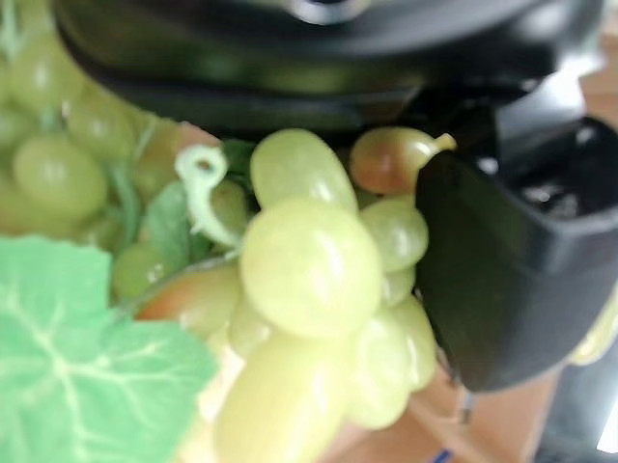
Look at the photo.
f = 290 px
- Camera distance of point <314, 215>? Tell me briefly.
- 4.9 centimeters or so.
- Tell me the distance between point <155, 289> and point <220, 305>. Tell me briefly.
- That's roughly 2.0 centimeters.
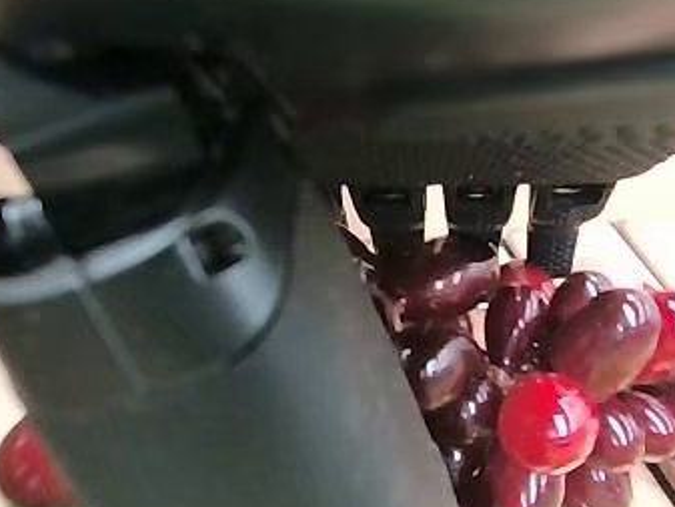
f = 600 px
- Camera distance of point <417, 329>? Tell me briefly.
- 13.6 centimeters or so.
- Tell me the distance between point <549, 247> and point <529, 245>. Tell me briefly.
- That's roughly 0.7 centimeters.
